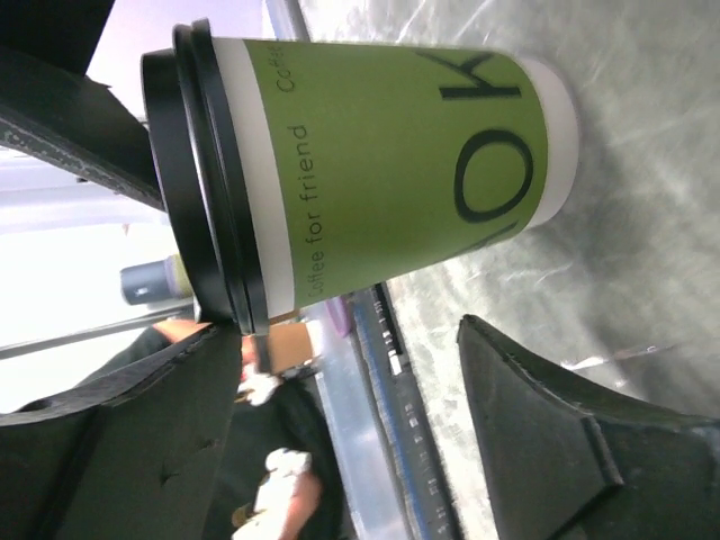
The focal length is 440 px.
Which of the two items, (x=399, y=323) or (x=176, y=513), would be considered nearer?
(x=176, y=513)

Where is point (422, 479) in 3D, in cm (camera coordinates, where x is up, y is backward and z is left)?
(-17.4, -36.0, -4.4)

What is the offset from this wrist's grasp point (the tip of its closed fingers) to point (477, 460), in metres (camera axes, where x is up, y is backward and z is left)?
(-0.093, -0.105, -0.068)

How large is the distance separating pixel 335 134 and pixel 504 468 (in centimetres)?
8.6

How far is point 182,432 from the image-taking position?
0.097 meters

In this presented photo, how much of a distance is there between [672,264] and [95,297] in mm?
2850

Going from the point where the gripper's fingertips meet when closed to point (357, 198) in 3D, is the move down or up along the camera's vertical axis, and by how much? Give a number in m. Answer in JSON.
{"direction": "up", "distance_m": 0.035}

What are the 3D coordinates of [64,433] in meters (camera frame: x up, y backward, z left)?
(-0.023, -0.060, 0.042)

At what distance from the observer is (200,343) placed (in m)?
0.113

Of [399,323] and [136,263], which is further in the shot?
[136,263]

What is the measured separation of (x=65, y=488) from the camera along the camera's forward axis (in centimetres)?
6.1

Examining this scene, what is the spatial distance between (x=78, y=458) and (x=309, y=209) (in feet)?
0.209

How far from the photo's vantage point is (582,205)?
141 millimetres

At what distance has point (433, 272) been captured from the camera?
0.261 m

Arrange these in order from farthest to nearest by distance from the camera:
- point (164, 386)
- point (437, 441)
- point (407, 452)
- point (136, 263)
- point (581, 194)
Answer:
point (136, 263)
point (407, 452)
point (437, 441)
point (581, 194)
point (164, 386)

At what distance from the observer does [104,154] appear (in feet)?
0.368

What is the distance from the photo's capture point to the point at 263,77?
0.100m

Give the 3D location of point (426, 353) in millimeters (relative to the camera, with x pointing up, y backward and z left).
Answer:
(-58, -298, -39)

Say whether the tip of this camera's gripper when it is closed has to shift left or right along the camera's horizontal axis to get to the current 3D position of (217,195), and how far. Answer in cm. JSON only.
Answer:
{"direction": "left", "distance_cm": 2.7}

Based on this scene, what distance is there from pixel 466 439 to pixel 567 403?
207 millimetres

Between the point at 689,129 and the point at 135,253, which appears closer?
the point at 689,129

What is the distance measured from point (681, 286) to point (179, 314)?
2.834 metres

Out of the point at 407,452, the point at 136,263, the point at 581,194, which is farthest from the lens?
the point at 136,263

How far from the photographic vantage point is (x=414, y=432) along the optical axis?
0.355 metres

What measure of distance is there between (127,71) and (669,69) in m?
0.684

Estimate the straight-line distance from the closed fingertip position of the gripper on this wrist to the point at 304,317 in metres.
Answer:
0.677

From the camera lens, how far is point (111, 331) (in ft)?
8.074
